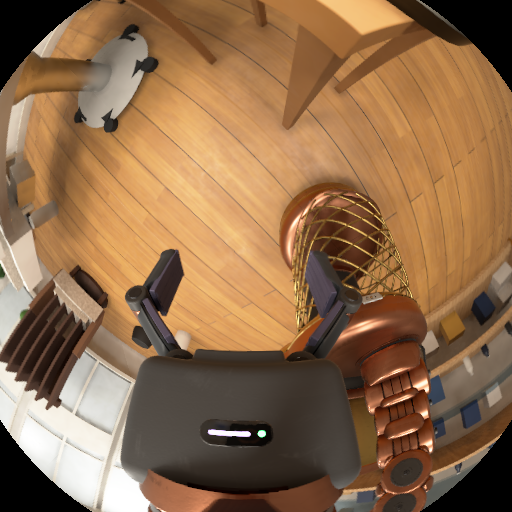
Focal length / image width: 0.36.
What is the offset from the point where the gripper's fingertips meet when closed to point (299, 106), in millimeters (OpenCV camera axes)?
(93, -292, 127)

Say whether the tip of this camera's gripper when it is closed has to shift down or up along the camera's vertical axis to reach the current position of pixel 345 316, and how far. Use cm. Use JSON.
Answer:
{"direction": "down", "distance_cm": 2.8}

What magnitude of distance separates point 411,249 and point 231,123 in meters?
1.372

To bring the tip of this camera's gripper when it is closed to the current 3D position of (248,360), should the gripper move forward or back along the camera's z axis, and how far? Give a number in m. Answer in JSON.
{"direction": "back", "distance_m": 0.081}

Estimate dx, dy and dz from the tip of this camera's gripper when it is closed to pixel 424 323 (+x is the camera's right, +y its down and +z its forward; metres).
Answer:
(0.380, 0.144, 0.126)

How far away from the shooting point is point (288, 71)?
1.755ft

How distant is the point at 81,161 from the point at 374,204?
1965mm

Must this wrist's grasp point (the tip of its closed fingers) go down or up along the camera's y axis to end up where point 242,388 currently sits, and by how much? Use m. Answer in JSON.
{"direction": "down", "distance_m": 0.033}

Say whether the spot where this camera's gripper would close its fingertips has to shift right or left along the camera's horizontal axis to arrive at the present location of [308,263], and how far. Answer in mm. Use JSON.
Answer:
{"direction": "right", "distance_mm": 48}

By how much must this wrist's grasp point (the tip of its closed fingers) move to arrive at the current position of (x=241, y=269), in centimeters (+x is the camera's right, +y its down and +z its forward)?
(-8.8, 8.5, 108.2)

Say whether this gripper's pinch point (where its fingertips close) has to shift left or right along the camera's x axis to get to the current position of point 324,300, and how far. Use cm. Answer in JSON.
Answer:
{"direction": "right", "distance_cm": 5.0}

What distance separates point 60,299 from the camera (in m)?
1.174

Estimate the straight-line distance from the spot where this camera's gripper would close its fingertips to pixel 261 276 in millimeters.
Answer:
1105

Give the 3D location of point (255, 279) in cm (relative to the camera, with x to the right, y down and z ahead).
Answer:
(-0.3, 16.2, 125.3)

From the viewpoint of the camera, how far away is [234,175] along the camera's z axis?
876 mm

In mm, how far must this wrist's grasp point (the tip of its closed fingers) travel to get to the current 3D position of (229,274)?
1139

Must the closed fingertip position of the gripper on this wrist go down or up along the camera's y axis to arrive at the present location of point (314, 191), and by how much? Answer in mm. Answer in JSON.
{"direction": "up", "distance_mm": 291}

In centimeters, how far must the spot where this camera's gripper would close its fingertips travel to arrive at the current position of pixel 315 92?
28.3

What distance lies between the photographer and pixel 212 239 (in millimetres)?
1110

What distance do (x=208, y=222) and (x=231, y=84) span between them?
0.785m
